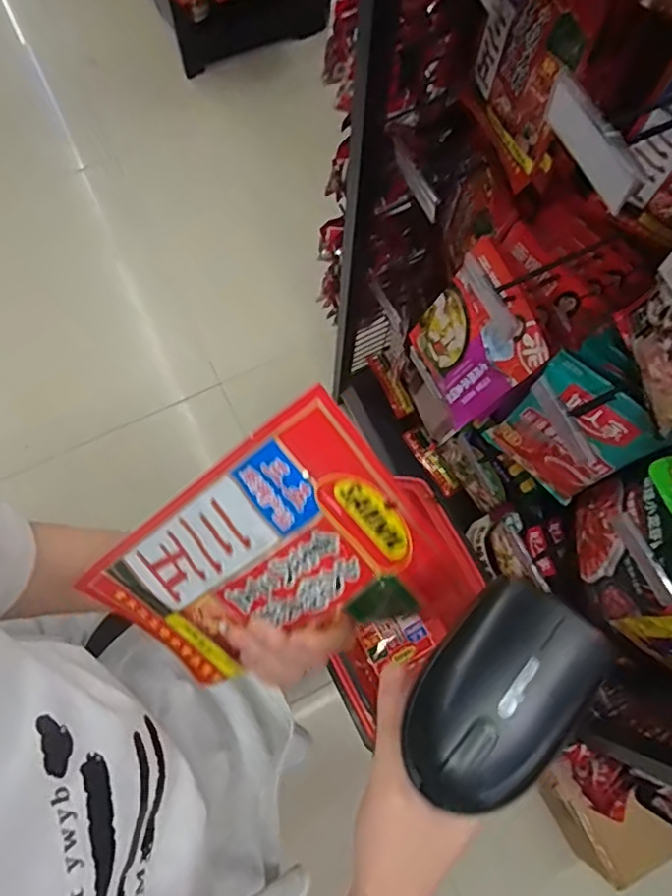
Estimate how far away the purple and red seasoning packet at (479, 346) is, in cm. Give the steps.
Edge pixels: (466, 253), (536, 371)
True size ≈ 18.6 cm
Size in pixels = sqrt((536 - 466)^2 + (371 - 253)^2) = 137 px
Focal length ≈ 580 px
Depth = focal length * true size / size in pixels = 580 * 18.6 / 137 = 78.7 cm
